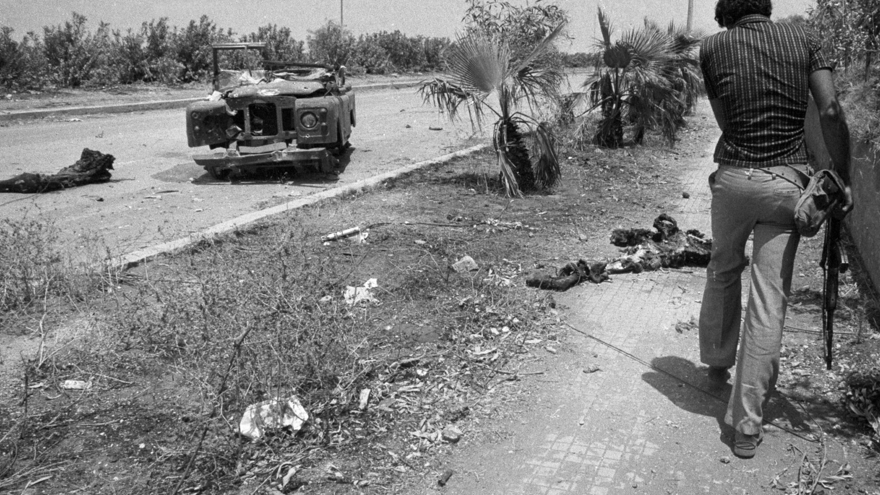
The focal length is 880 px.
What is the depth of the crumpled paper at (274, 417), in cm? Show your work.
Edges: (239, 429), (308, 414)
Actual size ~ 32.8 cm
Size in the image = sqrt((308 - 239)**2 + (429 - 414)**2) = 71 px
Depth = focal length * actual size / size in the image = 880 * 32.8 / 71 = 406.5 cm
